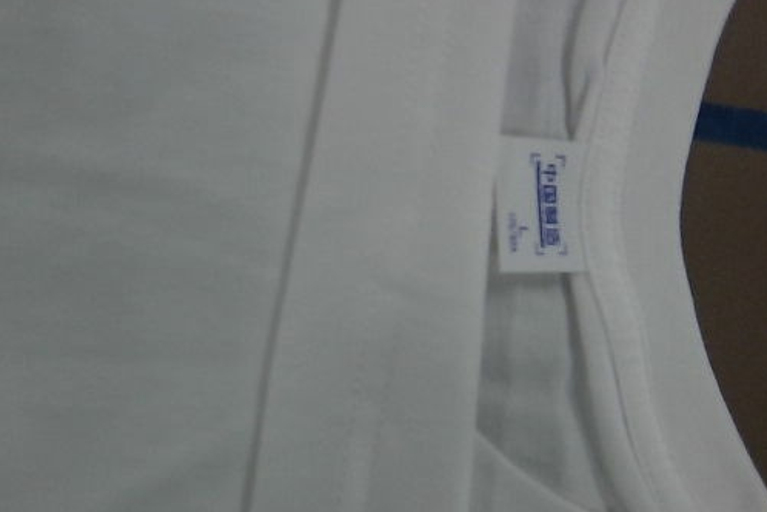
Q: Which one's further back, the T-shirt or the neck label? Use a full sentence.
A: Comparing the T-shirt with the neck label, the object at greater depth is the neck label.
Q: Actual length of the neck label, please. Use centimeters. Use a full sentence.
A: The true length of the neck label, not its pixel size, is 3.0 cm.
